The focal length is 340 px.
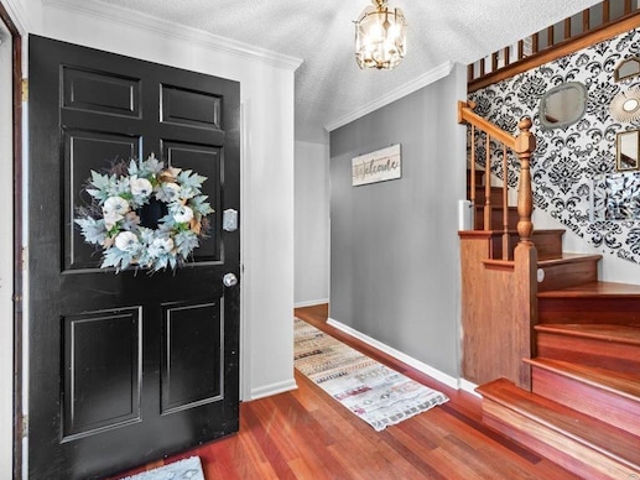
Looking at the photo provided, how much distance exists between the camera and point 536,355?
2019 mm

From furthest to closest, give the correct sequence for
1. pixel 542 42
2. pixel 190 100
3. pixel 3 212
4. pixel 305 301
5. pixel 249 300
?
pixel 305 301 → pixel 542 42 → pixel 249 300 → pixel 190 100 → pixel 3 212

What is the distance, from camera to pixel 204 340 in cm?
197

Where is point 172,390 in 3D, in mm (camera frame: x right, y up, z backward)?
(-777, -803, -1893)

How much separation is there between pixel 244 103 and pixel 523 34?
1.91 m

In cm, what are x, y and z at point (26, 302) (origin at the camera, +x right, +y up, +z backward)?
(-128, -27, -161)

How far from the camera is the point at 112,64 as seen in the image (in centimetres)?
173

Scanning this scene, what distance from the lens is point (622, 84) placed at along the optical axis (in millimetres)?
2202

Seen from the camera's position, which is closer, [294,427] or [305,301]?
[294,427]

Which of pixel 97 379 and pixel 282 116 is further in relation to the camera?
pixel 282 116

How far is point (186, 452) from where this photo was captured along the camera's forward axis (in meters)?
1.92

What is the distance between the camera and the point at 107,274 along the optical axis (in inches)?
68.2

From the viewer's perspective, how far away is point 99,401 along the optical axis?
5.73ft

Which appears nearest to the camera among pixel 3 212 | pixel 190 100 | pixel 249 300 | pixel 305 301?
pixel 3 212

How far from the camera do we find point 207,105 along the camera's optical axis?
1.96 metres

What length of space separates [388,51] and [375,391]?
7.21 ft

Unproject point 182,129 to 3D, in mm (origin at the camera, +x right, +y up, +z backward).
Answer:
(-727, 594, -1883)

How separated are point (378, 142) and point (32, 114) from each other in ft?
8.51

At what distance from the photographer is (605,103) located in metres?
2.29

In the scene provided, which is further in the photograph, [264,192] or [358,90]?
[358,90]

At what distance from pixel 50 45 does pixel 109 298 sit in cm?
118

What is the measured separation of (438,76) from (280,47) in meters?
1.23

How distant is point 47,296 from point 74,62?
107 cm
